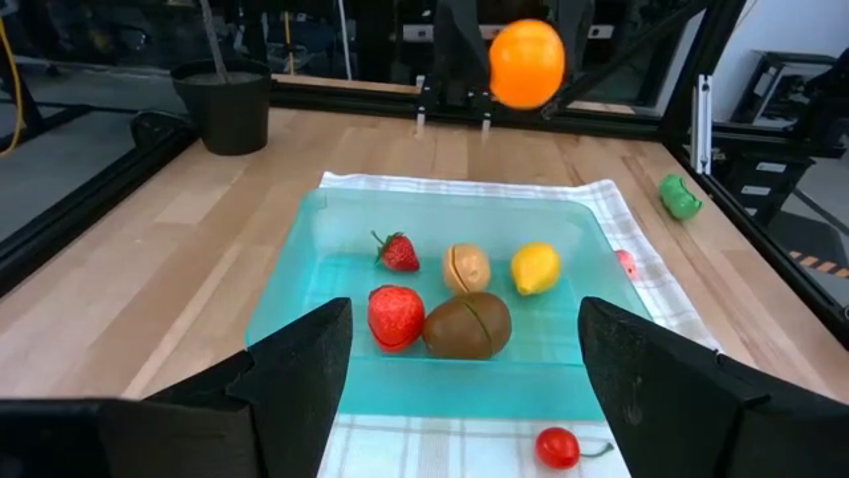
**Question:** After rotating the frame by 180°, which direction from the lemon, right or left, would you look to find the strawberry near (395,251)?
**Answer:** right

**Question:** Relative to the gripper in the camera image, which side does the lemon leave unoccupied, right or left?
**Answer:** left

